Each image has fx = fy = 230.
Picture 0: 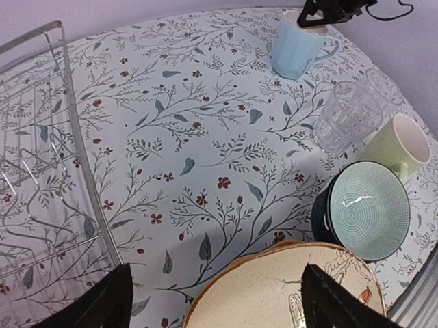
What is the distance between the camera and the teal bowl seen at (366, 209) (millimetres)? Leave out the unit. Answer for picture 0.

237

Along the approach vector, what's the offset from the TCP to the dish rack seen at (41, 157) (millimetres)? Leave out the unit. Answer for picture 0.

185

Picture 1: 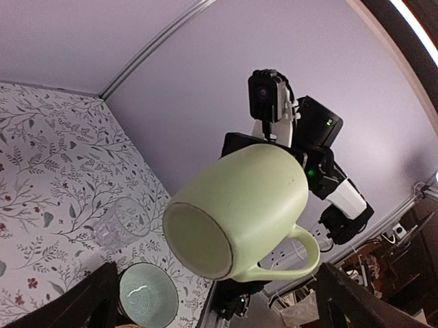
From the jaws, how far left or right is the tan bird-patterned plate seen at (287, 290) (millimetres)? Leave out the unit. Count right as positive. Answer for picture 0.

62

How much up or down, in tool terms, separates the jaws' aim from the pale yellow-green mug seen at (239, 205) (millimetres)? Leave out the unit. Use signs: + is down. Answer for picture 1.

-9

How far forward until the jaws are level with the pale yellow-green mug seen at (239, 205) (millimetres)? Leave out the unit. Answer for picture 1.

44

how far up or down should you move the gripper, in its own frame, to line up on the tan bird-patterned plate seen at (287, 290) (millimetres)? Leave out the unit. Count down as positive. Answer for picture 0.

94

